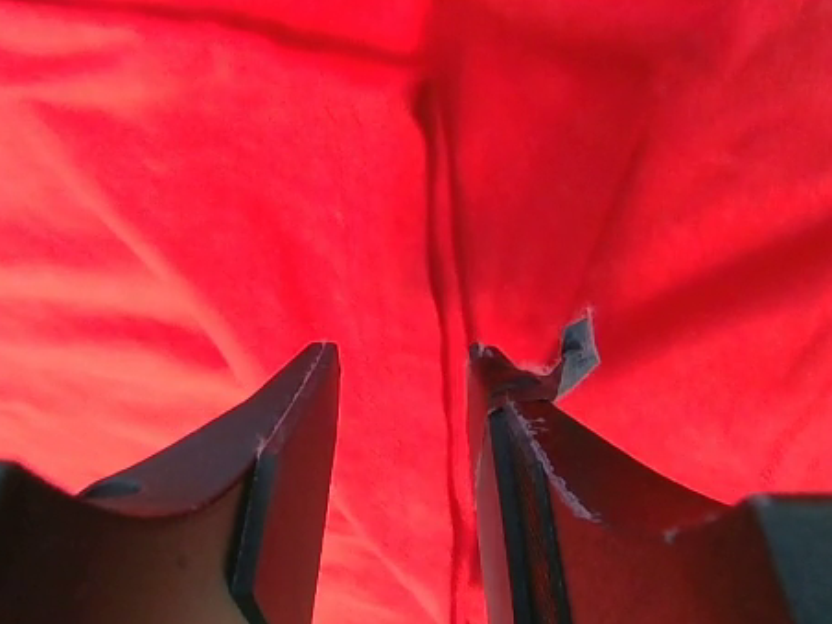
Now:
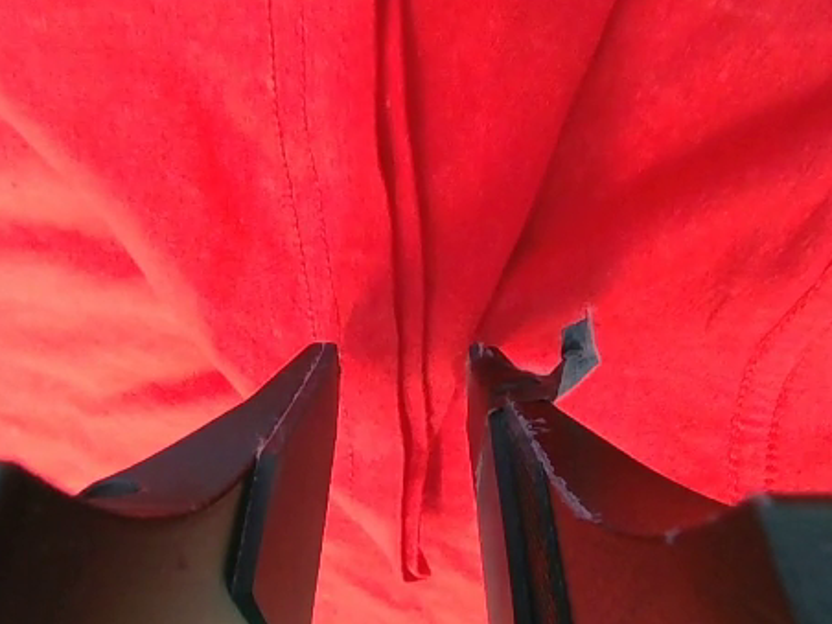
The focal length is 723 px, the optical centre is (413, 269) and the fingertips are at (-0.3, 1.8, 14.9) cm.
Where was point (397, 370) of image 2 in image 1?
[446, 456]
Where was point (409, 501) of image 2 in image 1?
[458, 576]
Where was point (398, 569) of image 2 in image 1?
out of view
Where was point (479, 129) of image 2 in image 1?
[516, 261]
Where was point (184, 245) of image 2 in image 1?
[264, 343]
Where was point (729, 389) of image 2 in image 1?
[747, 485]
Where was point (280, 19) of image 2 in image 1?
[348, 167]
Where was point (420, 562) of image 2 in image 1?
out of view
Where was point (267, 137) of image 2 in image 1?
[337, 259]
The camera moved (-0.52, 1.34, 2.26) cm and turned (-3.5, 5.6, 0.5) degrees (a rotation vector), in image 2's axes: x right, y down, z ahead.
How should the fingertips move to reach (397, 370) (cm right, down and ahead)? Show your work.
Match in image 1: (446, 456)
Lens distortion: small
Without the rotation = (446, 456) rotated by (3.5, -5.6, -0.5) degrees = (377, 410)
Disparity in y = 410 - 370 = 40 px
Pixels from centre = 410 - 269 = 141 px
Depth = (focal length * move down - pixels from centre * move ahead) / disparity = (723 * 1.34 - 141 * 2.26) / 40 = (968.82 - 318.66) / 40 = 650.16 / 40 = 16.3 cm
Right of the camera = (x - centre x) * depth / focal length = (397 - 413) * 16.3 / 723 = -0.4 cm
Down from the camera = (y - centre y) * depth / focal length = (370 - 269) * 16.3 / 723 = 2.3 cm
Offset = (right, down, depth) - fingertips = (-0.4, 2.3, 16.3) - (-0.3, 1.8, 14.9) = (-0.1, 0.5, 1.4) cm
If I closed now, would that point be between the fingertips? maybe
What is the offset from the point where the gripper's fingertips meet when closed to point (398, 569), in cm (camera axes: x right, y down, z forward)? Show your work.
Match in image 1: out of view, so can't triangulate
Depth by eye: about 18.7 cm
Right of the camera = (x - centre x) * depth / focal length = (398 - 413) * 18.7 / 723 = -0.4 cm
Down from the camera = (y - centre y) * depth / focal length = (569 - 269) * 18.7 / 723 = 7.8 cm
Offset = (right, down, depth) - fingertips = (-0.4, 7.8, 18.7) - (-0.3, 1.8, 14.9) = (-0.1, 6.0, 3.8) cm
If I closed now, would that point be between the fingertips? no
